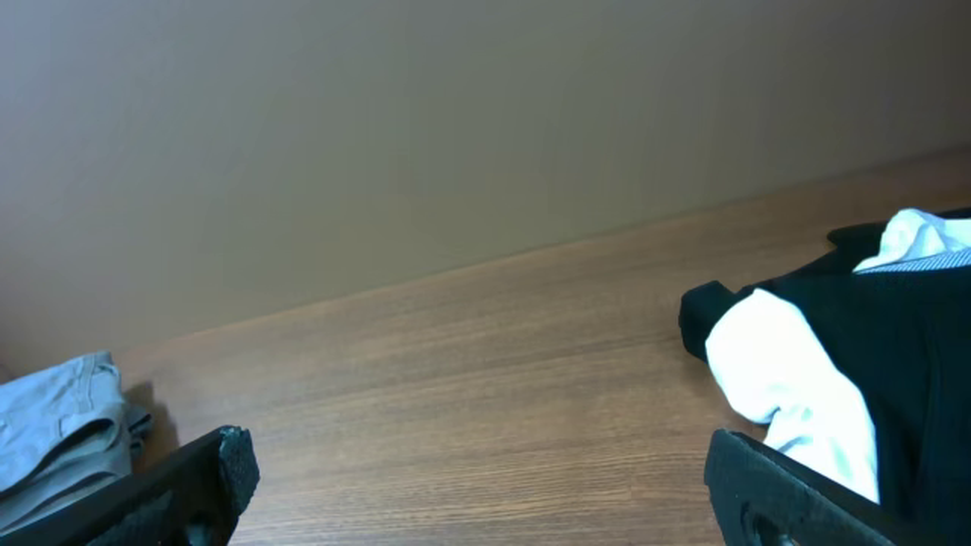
Tell me whether the jaws would still fall short of the black fabric at pixel [888, 319] once pushed 0.44 m along their axis.
(A) No
(B) Yes
=> A
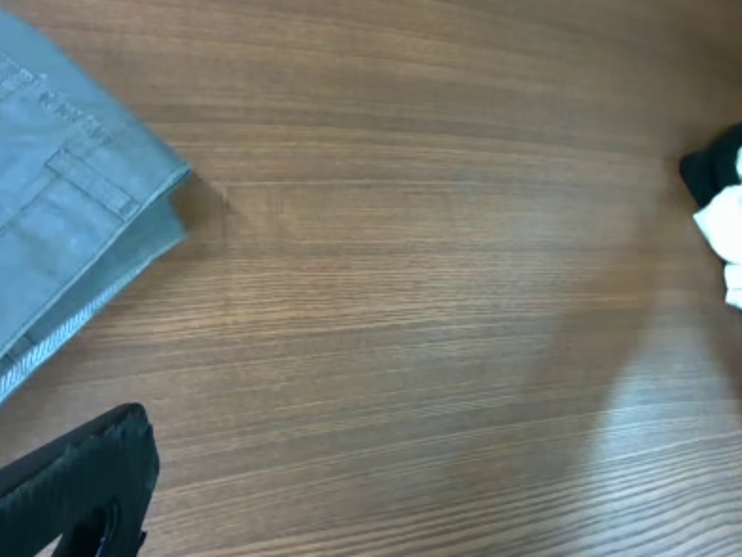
Tell me whether the jaws would still fall short of the fabric at pixel [16, 179] once pushed 0.5 m along their axis.
(A) No
(B) Yes
=> A
